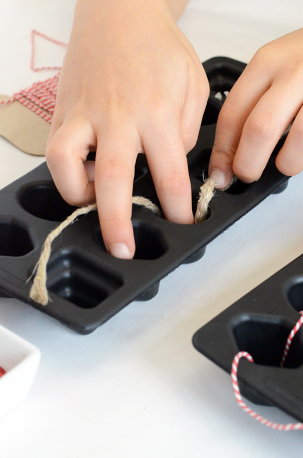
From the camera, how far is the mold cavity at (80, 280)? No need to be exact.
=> From the viewpoint of this photo, the mold cavity at (80, 280) is 36 centimeters away.
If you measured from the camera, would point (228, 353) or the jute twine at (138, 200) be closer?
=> Of point (228, 353) and the jute twine at (138, 200), the camera is closer to point (228, 353).
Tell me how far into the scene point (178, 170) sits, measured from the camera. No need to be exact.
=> From where the picture was taken, point (178, 170) is about 38 centimeters away.
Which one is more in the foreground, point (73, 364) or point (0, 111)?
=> Point (73, 364) and point (0, 111) differ in depth, and the closer of them is point (73, 364).
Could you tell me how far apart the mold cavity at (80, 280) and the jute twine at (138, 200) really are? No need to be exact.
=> The distance separating the mold cavity at (80, 280) and the jute twine at (138, 200) is roughly 5 centimeters.
